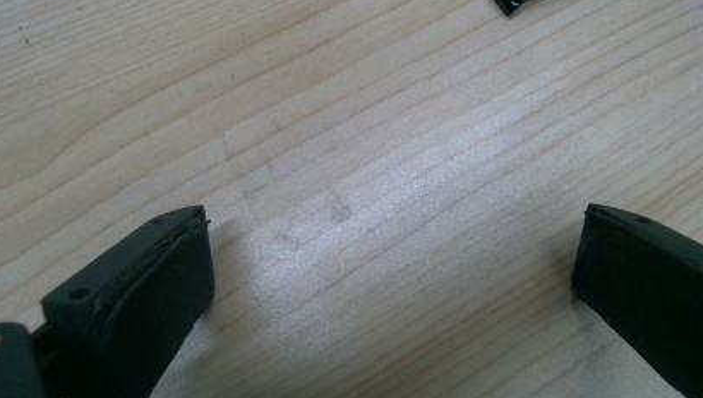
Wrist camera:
### Range to the spot at 381,107?
11 cm or so.

### What distance separates the spot at 347,79 from the camera?
Roughly 11 cm from the viewpoint.

### If you measured straight from the spot at 110,162 to the spot at 381,107 with a ruler, what would you get?
The distance is about 8 cm.

### If you measured straight from the spot at 590,23 to the spot at 347,79 with a ruler, what would you get?
Around 8 cm.

